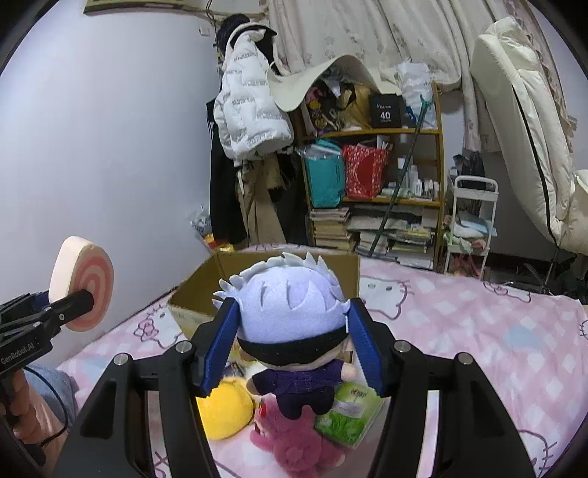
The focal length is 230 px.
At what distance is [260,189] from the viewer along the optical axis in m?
1.164

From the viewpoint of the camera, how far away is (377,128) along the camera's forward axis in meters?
0.860

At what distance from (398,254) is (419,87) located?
0.817 metres

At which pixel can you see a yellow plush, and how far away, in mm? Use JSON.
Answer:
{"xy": [224, 411], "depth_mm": 193}

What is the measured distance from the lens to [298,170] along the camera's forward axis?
4.183 feet

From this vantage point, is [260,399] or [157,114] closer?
[260,399]

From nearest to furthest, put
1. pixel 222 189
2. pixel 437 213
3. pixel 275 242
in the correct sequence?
pixel 437 213
pixel 222 189
pixel 275 242

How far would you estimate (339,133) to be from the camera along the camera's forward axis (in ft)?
3.112

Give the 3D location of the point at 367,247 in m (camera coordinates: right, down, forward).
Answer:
(0.374, 0.018, 1.098)

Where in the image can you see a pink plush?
(290, 444)

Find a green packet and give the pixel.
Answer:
(349, 415)

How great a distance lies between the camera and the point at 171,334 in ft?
1.191

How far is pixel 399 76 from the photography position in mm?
823

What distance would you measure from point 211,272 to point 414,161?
110.7 centimetres

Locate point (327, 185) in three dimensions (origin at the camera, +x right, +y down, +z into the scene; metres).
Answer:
(0.164, -0.275, 1.037)

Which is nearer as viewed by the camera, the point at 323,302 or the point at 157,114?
the point at 323,302

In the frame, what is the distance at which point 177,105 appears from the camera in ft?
3.341

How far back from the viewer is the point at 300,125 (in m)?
1.015

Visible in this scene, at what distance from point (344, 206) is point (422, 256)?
47.7cm

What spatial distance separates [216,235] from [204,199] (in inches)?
10.36
